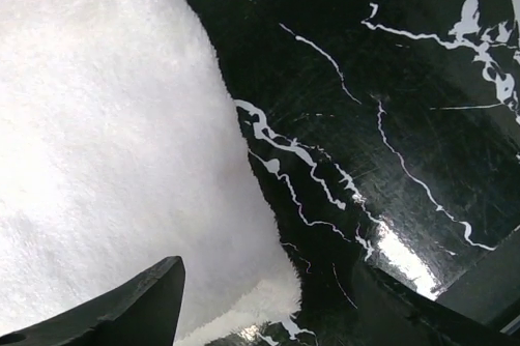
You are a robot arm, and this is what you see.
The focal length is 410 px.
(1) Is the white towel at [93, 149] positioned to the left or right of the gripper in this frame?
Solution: Left.
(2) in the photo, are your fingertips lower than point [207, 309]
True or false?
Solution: False.
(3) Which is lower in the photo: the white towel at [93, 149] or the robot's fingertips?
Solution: The robot's fingertips.
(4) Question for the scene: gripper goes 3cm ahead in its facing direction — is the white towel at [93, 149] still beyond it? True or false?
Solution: True.
